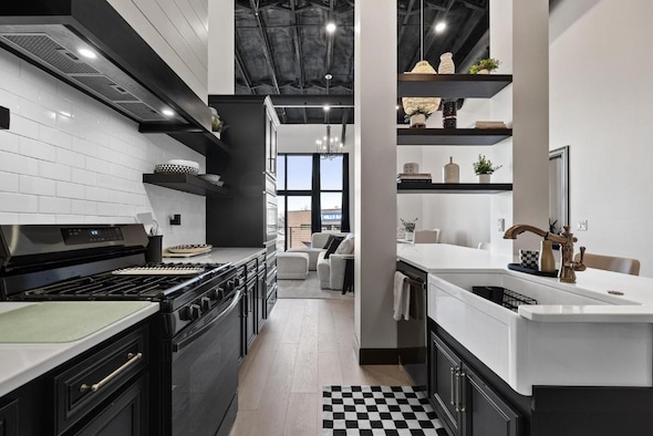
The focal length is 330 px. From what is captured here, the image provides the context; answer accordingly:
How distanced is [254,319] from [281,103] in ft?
16.8

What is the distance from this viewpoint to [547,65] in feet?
9.10

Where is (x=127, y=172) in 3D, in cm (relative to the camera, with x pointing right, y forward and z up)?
(-131, 212, 30)

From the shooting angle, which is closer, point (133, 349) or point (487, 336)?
point (133, 349)

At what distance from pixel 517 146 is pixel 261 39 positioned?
172 inches

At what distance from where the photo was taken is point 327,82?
704cm

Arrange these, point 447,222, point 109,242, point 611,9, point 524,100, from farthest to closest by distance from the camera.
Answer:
point 447,222, point 611,9, point 524,100, point 109,242

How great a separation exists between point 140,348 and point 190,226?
93.0 inches

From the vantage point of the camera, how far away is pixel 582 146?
3922mm

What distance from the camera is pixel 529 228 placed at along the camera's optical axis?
1720mm

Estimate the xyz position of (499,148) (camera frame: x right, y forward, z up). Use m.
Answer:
(1.54, 2.97, 0.62)

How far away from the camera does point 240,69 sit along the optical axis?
248 inches

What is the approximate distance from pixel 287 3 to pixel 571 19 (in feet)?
11.9

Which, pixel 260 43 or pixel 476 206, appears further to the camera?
pixel 476 206

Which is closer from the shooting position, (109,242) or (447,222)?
(109,242)

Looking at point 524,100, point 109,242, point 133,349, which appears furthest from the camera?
point 524,100

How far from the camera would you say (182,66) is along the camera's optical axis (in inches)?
77.4

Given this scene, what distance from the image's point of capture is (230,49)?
404 cm

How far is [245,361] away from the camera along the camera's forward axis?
279 cm

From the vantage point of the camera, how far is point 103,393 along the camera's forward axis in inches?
33.2

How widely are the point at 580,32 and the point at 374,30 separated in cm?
289

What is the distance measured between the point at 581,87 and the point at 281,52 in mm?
4612

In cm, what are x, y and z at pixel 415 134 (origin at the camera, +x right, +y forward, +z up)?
(76, 284, 72)
